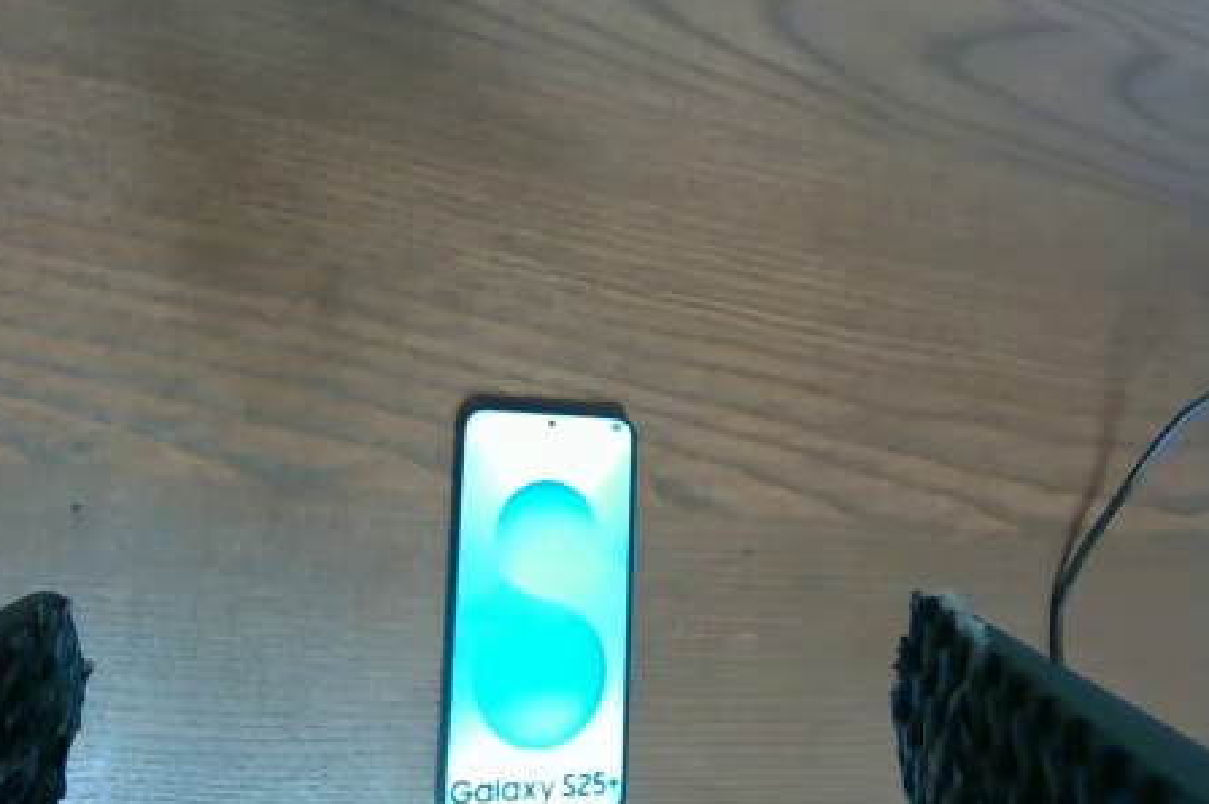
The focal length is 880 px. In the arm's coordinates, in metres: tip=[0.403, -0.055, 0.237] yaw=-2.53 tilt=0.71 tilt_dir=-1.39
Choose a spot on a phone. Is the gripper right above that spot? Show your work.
Phone: at (543, 478)
Where the gripper would land: (276, 547)
Gap right in the picture ~ 0.101 m
Gap up in the picture ~ 0.028 m
Picture right, in the arm's axes = (cos(yaw), sin(yaw)) = (cos(-2.53), sin(-2.53)) = (-0.819, -0.574)
Picture up, in the arm's axes = (-sin(yaw), cos(yaw)) = (0.574, -0.819)
Move = gap right * picture right + gap up * picture up = 0.101 * (-0.819, -0.574) + 0.028 * (0.574, -0.819) = (-0.067, -0.081) m
New position = tip + move = (0.403, -0.055) + (-0.067, -0.081) = (0.336, -0.136) m
Distance to move = sqrt((-0.067)**2 + (-0.081)**2) = 0.105 m
Lined up (within 0.02 m)? 0.105 >= 0.02, so no
